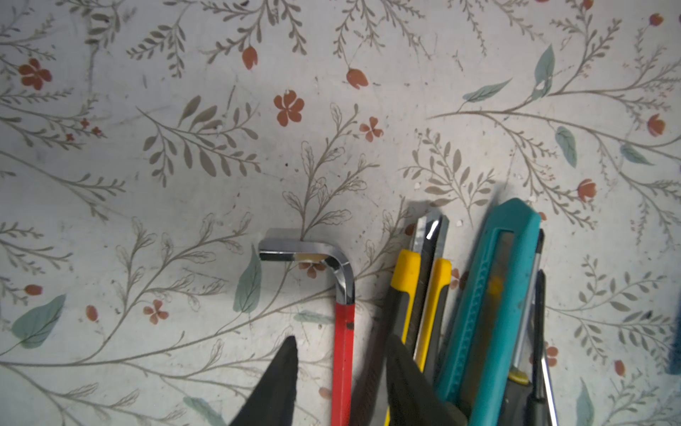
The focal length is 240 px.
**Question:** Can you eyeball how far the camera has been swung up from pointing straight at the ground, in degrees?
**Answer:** 4°.

